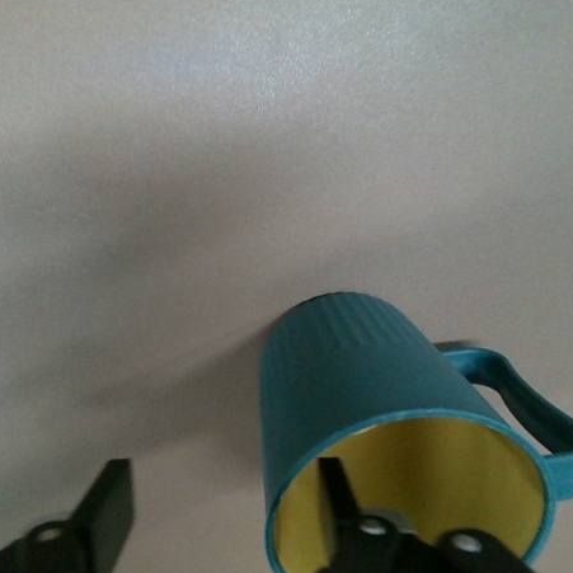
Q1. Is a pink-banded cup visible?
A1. No

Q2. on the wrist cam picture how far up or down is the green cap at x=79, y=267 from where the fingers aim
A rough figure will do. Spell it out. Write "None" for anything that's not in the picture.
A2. None

Q3. Give the horizontal offset in the image from the fingertips to the dark teal cup at x=377, y=386. A rough figure will do. Spell it out. Write "None" for anything that's not in the picture.
A3. Right: five centimetres

